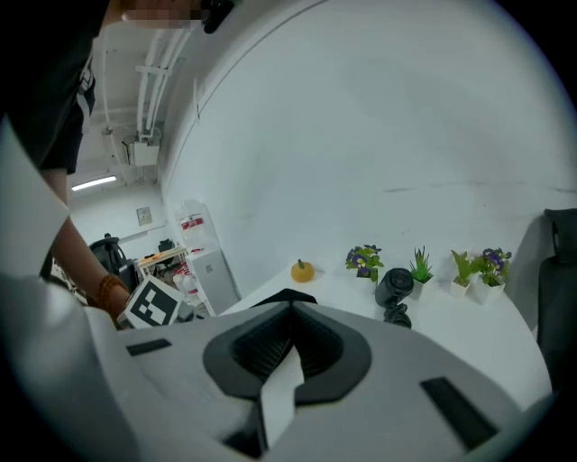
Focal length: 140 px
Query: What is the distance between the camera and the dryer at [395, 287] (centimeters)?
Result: 24.7 centimetres
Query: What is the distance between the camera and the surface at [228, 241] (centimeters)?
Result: 105.9 centimetres
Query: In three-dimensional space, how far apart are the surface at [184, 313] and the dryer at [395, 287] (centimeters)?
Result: 40.1 centimetres
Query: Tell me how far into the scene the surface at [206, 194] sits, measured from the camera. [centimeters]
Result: 112.6 centimetres
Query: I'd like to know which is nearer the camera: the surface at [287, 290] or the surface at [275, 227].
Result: The surface at [287, 290]
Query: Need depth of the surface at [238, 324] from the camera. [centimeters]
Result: 7.1 centimetres
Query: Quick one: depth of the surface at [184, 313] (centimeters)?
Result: 15.1 centimetres
